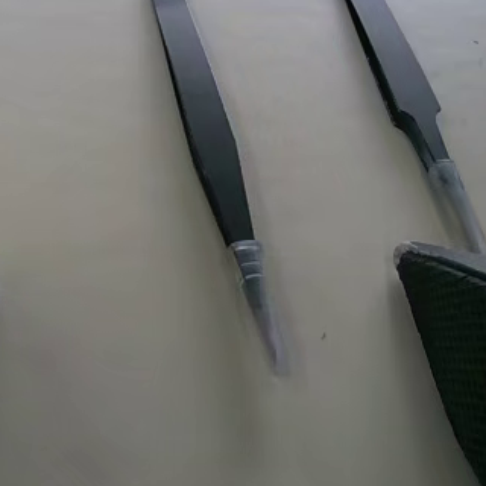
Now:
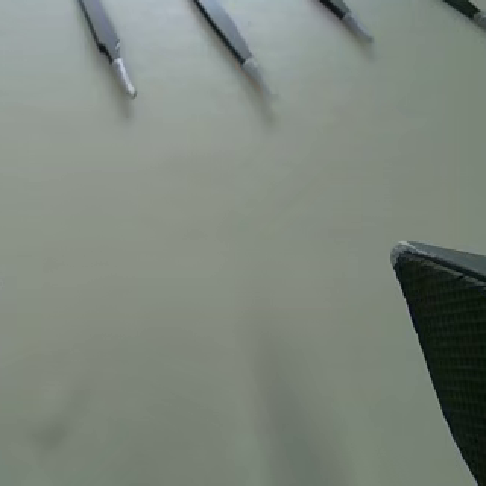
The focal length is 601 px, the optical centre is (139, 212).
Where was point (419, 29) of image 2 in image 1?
out of view
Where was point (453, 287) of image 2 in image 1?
on the gripper
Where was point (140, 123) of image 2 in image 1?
out of view
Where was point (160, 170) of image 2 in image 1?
out of view
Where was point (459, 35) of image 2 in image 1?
out of view
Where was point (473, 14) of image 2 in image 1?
out of view
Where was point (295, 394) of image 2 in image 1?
out of view
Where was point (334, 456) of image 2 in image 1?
out of view
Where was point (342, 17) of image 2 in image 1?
out of view
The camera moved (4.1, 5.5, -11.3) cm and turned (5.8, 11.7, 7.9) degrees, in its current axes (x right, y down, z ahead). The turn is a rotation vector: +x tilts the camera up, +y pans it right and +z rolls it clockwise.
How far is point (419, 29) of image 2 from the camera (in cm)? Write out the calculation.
Match in image 1: out of view, so can't triangulate
Depth by eye: about 26.2 cm
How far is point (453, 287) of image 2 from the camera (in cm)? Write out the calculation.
Match in image 1: it moves with the camera, so can't triangulate
Depth by eye: about 8.2 cm
